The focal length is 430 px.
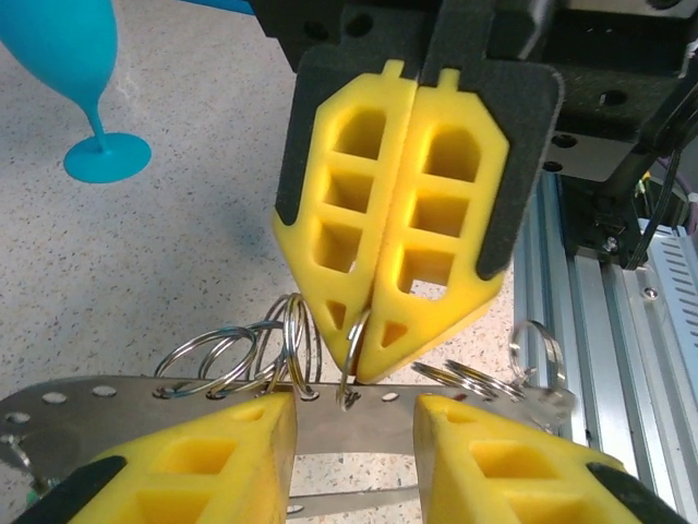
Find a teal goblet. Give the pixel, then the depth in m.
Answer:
[76,66], 0.306 m

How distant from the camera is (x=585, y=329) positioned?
326 millimetres

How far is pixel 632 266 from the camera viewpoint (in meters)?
0.365

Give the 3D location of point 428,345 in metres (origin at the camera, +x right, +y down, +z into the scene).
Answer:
(0.016, 0.017, 0.087)

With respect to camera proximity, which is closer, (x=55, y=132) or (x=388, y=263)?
(x=388, y=263)

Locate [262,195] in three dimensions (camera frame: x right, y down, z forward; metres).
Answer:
(-0.078, -0.059, 0.384)

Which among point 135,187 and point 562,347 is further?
point 135,187

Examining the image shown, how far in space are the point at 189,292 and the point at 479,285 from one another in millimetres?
270

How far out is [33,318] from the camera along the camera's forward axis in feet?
0.936

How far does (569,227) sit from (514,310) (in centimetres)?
11.4

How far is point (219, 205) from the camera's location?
37.1 cm

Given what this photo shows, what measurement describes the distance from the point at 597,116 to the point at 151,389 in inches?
4.93

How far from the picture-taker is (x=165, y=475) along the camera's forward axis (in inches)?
2.39

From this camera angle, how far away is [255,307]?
12.14 inches

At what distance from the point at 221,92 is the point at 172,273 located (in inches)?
10.45

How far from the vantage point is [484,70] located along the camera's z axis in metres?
0.078

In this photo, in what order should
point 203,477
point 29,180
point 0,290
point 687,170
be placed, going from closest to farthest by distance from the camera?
point 203,477 → point 0,290 → point 29,180 → point 687,170

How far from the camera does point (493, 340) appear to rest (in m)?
0.310

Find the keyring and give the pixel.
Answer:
(254, 362)
